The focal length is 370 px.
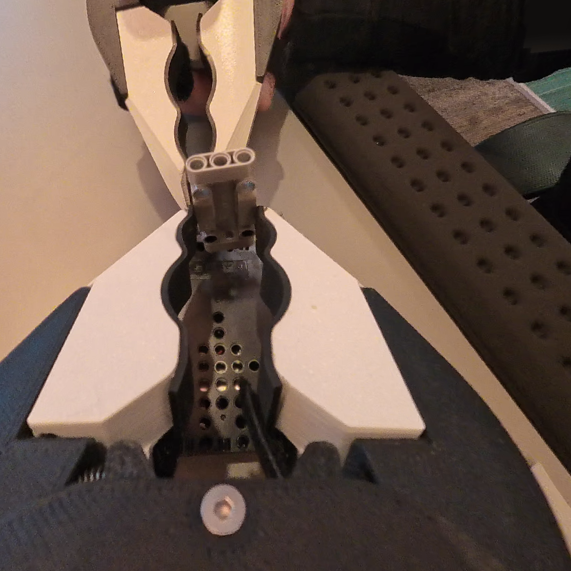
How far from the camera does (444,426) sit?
2.79 inches

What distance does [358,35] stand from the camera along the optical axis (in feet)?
0.918

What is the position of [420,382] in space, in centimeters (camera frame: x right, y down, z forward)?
(2.4, 1.8, 7.8)

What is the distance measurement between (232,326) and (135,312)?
10.4 cm

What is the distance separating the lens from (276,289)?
0.101 metres

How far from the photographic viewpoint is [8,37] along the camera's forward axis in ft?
0.845

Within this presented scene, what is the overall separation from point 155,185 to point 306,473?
0.221 metres

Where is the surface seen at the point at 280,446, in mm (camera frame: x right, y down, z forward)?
(-5, 74, 182)

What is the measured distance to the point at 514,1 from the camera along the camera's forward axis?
300 mm

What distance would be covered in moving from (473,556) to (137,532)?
0.041 meters

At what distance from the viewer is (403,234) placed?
255 mm

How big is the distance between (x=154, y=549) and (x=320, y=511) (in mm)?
22

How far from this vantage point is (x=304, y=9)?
253 mm

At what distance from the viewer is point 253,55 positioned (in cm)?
15.7

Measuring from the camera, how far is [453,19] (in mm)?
294

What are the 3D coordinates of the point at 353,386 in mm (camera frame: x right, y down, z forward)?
(11, 18, 74)

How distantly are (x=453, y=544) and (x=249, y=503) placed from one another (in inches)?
1.00
